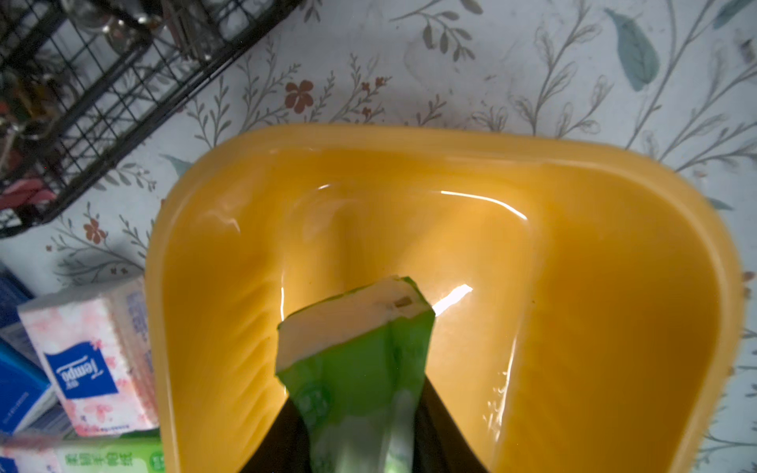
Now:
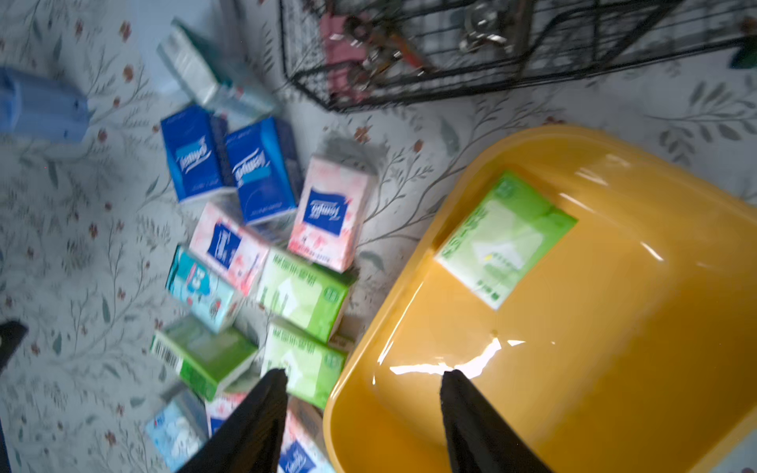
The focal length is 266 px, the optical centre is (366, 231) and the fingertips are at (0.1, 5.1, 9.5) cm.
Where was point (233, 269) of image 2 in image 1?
out of view
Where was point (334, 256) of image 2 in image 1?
[131, 416]
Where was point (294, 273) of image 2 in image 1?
[102, 464]
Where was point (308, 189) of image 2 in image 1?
[42, 356]
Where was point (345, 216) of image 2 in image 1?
[108, 365]
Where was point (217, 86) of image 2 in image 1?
out of view
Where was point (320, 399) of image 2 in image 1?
out of view
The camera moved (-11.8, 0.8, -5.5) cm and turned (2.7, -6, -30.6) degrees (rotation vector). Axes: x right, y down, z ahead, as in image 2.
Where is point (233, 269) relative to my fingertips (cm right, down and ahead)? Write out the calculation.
Same point in image 1: out of view, so can't triangulate
Depth ≈ 23.6 cm
Right of the camera ≈ -11.9 cm
Down from the camera ≈ 3.2 cm
From the fingertips = (right, down, depth) − fingertips = (-11.9, 3.2, 23.6) − (0.1, 5.1, 9.5) = (-12.0, -1.9, 14.1) cm
If I closed now, would that point be between the fingertips? no
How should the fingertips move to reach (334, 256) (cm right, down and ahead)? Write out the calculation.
Same point in image 1: (131, 416)
Lens distortion: small
Corrected for the turn = (131, 416) rotated by (-2.7, 6, 30.6) degrees = (114, 286)
Disparity in x = 114 − 334 = -220 px
Pixels from centre = 114 − 366 = -252 px
Depth = (focal length × move right − pixels from centre × move ahead) ÷ disparity = (266 × (-11.8) − (-252) × (-5.5)) ÷ (-220) = (-3138.8 − 1386) ÷ (-220) = -4524.8 ÷ (-220) = 20.6 cm
Right of the camera = (x − centre x) × depth ÷ focal length = (334 − 366) × 20.6 ÷ 266 = -2.5 cm
Down from the camera = (y − centre y) × depth ÷ focal length = (256 − 231) × 20.6 ÷ 266 = 1.9 cm
From the fingertips = (right, down, depth) − fingertips = (-2.5, 1.9, 20.6) − (0.1, 5.1, 9.5) = (-2.6, -3.2, 11.1) cm
If I closed now, would that point be between the fingertips? no
